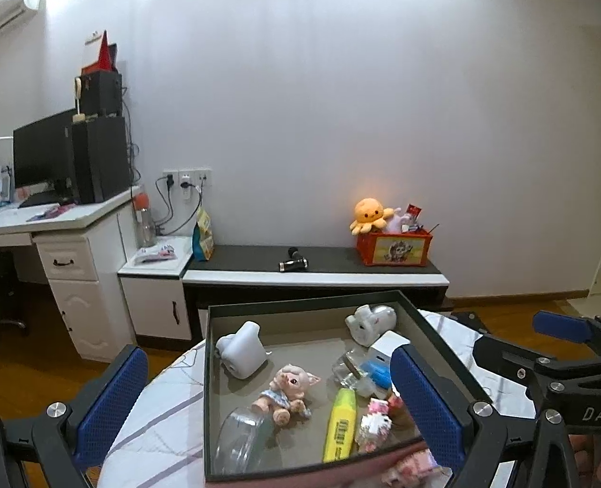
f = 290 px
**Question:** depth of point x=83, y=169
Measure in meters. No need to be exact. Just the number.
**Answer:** 0.94

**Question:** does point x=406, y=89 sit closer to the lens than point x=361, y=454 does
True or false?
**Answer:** False

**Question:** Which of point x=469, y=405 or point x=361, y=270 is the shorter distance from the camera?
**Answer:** point x=469, y=405

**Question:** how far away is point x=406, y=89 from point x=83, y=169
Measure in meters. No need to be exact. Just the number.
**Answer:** 1.51

